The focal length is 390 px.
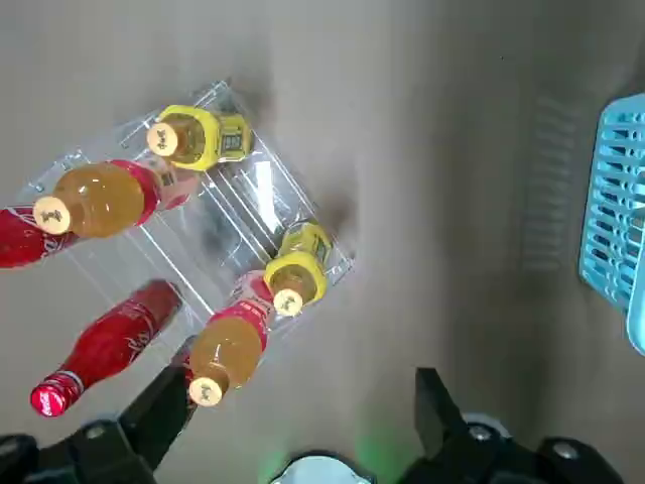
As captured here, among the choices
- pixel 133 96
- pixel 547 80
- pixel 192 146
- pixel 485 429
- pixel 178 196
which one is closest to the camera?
pixel 485 429

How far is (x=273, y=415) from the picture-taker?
686 millimetres

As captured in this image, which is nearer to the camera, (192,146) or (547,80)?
(192,146)

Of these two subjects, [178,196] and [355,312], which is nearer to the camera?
[178,196]

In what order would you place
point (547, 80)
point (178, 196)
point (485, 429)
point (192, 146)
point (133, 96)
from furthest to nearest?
point (133, 96)
point (547, 80)
point (178, 196)
point (192, 146)
point (485, 429)

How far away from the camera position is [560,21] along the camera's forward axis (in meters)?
0.487

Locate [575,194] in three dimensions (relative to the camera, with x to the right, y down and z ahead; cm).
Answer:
(35.4, -7.5, 54.6)

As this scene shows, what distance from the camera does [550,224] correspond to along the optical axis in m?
0.560

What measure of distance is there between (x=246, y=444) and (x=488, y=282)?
1.670 feet

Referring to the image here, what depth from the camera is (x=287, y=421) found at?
0.689m

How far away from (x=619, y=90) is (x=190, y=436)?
859 millimetres

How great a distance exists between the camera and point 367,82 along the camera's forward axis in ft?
1.706

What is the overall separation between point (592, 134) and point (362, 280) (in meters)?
0.374

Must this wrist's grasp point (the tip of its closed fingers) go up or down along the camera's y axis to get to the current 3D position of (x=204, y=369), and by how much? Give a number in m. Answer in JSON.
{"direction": "down", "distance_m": 0.056}

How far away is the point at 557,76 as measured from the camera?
0.504 m

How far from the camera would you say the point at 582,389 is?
2.089 feet

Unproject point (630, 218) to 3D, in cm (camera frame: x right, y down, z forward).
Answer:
(36.2, -3.5, 45.8)

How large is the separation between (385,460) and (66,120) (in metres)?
0.758

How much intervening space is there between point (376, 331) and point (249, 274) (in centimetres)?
24.1

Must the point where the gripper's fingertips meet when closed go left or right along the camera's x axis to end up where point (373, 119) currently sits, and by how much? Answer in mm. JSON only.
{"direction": "right", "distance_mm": 75}

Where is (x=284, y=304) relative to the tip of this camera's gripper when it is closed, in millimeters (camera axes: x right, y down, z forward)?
(-30, 4, 224)

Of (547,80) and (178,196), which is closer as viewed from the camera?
(178,196)

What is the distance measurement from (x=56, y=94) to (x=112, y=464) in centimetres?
63.0

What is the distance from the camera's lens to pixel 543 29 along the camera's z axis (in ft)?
1.608

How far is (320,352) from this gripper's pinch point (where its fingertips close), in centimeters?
50.2

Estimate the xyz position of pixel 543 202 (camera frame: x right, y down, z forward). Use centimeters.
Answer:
(31.2, -6.5, 55.2)

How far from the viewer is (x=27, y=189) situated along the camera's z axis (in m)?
0.584
